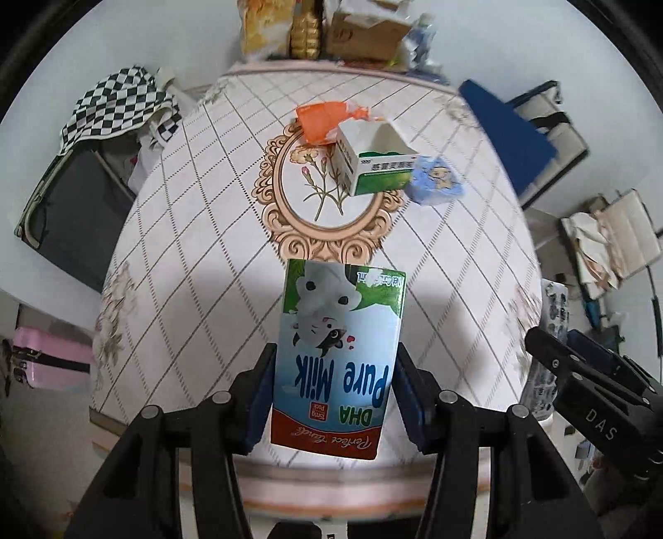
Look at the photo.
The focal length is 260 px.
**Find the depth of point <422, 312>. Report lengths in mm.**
282 mm

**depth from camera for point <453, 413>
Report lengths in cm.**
6.6 cm

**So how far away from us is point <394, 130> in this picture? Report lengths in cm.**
28.8 cm

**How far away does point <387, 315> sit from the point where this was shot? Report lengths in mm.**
96 mm

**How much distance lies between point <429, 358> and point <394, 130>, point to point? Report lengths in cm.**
28.9 cm

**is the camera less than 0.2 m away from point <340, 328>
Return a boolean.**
true

